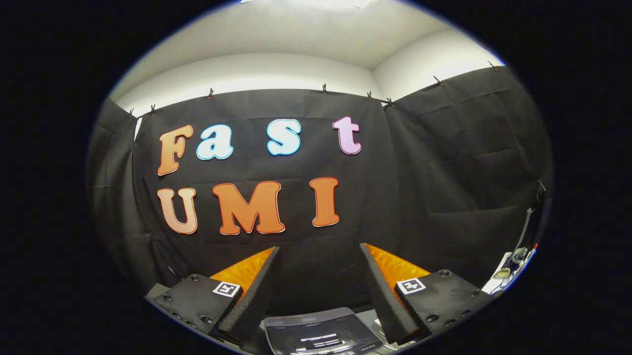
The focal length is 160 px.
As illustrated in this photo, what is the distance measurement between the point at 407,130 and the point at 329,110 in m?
0.66

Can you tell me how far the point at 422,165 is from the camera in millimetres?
988

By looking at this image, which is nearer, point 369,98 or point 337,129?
point 337,129

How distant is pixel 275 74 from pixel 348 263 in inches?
74.07

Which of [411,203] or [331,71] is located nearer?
[411,203]

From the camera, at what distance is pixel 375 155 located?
1101 mm

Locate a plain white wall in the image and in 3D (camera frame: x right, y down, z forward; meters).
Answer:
(256, 69), at (-0.591, -1.239, 1.050)

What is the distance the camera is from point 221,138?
0.81 metres

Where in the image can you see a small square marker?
(227, 288)

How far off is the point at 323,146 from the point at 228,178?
1.978 feet

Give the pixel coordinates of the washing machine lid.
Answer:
[320,332]

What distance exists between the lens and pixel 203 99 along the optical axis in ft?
2.55

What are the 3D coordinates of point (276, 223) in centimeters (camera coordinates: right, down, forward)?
(-23.4, 24.2, 83.2)

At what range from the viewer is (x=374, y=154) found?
109.5cm

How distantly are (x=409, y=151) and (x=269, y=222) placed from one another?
3.658 ft

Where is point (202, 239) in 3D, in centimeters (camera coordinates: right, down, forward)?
(-68.9, 37.6, 71.2)

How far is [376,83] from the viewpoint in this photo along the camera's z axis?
63.62 inches

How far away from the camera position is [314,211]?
2.963ft

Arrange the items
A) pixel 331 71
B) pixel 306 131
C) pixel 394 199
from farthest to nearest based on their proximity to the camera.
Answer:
pixel 331 71 → pixel 394 199 → pixel 306 131

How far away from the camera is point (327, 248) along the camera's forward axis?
899mm
